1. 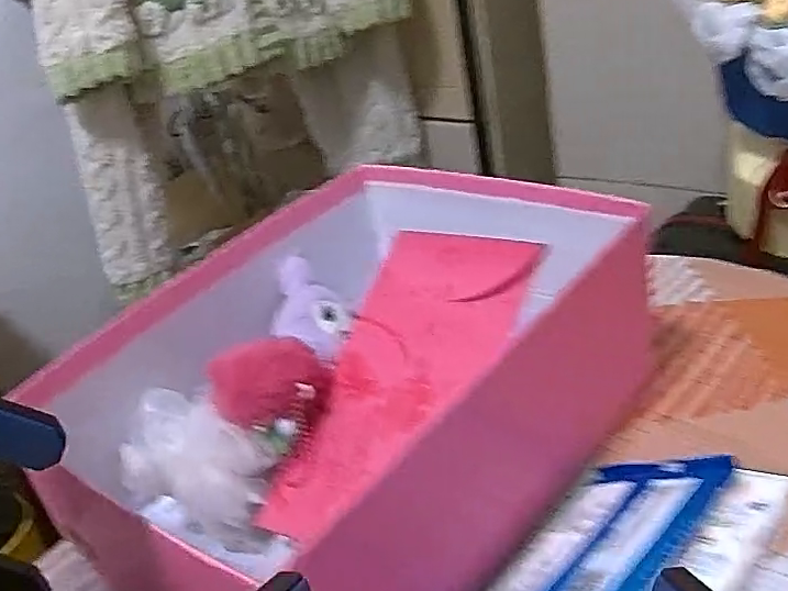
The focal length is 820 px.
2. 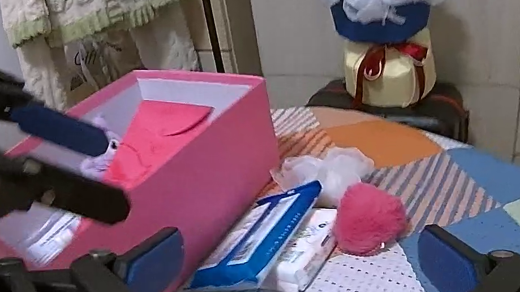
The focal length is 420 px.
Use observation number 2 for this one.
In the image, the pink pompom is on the right.
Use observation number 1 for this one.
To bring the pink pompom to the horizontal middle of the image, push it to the right.
